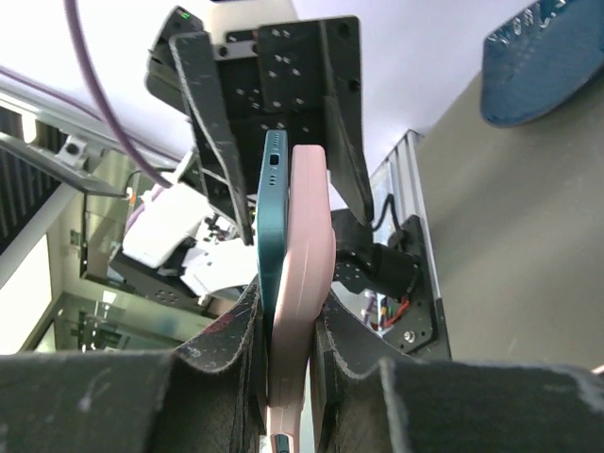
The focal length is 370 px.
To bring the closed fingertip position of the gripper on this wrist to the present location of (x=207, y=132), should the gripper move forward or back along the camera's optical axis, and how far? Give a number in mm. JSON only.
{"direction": "forward", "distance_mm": 46}

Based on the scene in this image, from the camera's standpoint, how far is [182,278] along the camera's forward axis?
0.504 m

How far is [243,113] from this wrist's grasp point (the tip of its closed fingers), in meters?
0.127

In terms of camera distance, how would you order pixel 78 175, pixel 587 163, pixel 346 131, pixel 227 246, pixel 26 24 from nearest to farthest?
1. pixel 346 131
2. pixel 587 163
3. pixel 227 246
4. pixel 26 24
5. pixel 78 175

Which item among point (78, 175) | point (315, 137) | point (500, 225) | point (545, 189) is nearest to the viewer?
point (315, 137)

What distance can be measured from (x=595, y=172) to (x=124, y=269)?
0.518 m

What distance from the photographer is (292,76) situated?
0.736ft

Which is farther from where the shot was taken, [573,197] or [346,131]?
[573,197]

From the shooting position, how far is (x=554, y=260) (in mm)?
314

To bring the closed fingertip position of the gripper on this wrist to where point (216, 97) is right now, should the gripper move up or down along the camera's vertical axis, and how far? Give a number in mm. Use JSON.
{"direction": "up", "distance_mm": 92}

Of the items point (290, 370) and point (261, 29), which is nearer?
point (290, 370)

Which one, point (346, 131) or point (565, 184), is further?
point (565, 184)

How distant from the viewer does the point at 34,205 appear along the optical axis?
3.840 m

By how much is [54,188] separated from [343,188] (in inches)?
186.04

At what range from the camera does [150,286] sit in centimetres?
50.1

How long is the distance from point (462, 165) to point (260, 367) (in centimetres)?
47.2

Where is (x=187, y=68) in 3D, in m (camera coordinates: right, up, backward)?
(-0.062, 0.087, -0.199)

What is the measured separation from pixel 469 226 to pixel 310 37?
1.018ft

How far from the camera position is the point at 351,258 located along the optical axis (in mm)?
427

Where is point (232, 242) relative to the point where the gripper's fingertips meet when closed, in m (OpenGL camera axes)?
(-0.089, 0.004, -0.347)

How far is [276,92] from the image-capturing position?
0.741 feet

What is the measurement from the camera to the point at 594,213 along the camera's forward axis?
0.973 feet

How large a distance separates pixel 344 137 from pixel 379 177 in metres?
0.550

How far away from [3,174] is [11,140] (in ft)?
10.931

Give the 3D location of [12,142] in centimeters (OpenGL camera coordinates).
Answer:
(-52.2, 15.8, -65.9)

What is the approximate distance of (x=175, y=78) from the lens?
0.931 feet

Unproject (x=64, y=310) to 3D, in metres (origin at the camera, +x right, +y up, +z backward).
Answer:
(-2.973, -1.008, -4.587)
